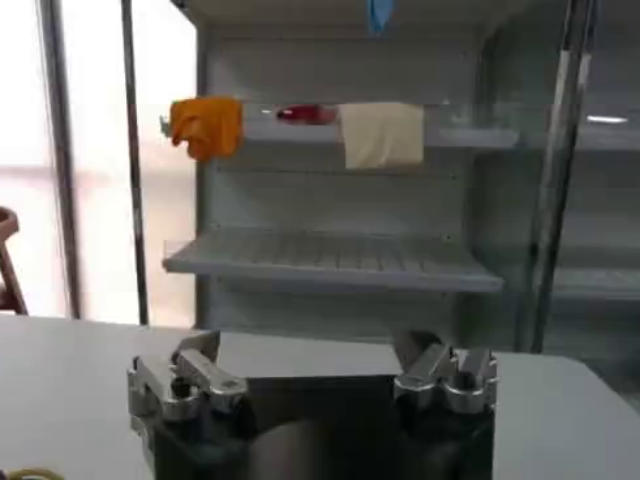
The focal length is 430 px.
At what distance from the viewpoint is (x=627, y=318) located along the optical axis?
1454mm

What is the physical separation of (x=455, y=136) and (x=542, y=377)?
689 mm

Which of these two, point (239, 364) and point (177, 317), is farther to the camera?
point (177, 317)

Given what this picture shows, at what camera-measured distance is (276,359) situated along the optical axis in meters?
0.547

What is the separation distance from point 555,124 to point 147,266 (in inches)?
61.47

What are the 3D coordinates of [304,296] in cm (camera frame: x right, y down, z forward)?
(-5.9, 20.5, 155.8)

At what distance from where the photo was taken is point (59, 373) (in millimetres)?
487

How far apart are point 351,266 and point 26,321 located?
770 millimetres

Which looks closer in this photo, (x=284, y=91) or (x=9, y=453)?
(x=9, y=453)

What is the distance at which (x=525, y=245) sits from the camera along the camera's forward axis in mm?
1062

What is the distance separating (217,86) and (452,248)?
94.8 centimetres

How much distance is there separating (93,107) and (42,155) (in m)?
0.346

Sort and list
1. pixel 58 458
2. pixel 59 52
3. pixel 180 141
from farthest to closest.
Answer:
pixel 59 52 → pixel 180 141 → pixel 58 458

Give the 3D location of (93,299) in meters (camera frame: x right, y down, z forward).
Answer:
(-1.046, 0.273, 1.924)

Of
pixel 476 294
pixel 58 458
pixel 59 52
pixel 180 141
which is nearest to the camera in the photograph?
pixel 58 458

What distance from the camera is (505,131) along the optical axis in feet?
3.551

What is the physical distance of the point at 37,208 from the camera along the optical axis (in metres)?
1.876

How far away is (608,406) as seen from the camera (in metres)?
0.482

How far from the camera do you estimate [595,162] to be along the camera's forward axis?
136.9 centimetres

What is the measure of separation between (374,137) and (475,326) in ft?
2.304

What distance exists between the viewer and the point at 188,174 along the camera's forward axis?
1717mm

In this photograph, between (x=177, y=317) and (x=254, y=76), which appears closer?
(x=254, y=76)

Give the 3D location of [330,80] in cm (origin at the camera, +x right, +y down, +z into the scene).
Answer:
(3.2, -52.3, 142.9)
